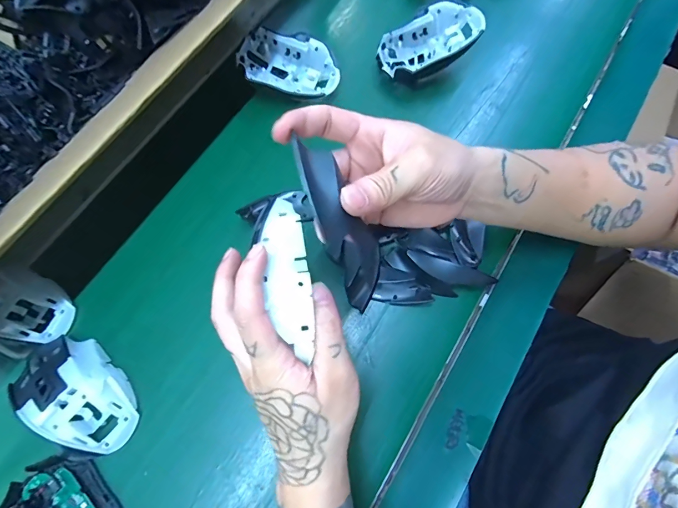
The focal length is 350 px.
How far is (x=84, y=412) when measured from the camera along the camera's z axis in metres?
0.290

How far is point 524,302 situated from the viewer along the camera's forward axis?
33.0cm

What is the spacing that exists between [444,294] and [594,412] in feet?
0.512

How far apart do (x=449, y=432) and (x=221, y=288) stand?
21.9 cm

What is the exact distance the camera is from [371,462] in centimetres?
29.1

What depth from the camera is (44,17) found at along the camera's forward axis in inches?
14.03

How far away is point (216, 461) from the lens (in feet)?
0.974

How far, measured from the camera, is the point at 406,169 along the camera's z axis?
20.4 centimetres

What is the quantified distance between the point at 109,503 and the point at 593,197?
455mm

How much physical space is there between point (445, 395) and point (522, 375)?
123 mm

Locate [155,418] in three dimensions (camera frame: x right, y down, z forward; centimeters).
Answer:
(-15.9, 14.2, 30.4)

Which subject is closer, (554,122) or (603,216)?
(603,216)

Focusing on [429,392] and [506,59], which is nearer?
[429,392]

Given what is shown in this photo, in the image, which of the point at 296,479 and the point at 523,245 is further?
the point at 523,245

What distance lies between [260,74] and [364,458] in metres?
0.404

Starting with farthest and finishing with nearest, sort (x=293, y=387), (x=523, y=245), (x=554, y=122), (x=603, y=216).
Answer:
1. (x=554, y=122)
2. (x=523, y=245)
3. (x=603, y=216)
4. (x=293, y=387)

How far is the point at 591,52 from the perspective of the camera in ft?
1.398

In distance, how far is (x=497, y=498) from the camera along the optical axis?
327mm

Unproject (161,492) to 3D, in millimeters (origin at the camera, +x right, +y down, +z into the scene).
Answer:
(-146, 196, 289)

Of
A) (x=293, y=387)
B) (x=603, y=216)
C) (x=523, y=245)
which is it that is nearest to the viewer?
(x=293, y=387)

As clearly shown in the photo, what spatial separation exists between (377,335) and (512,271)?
0.473ft

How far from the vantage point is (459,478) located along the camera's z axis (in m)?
0.281

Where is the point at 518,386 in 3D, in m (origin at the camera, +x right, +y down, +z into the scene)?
(0.186, 0.138, 0.364)
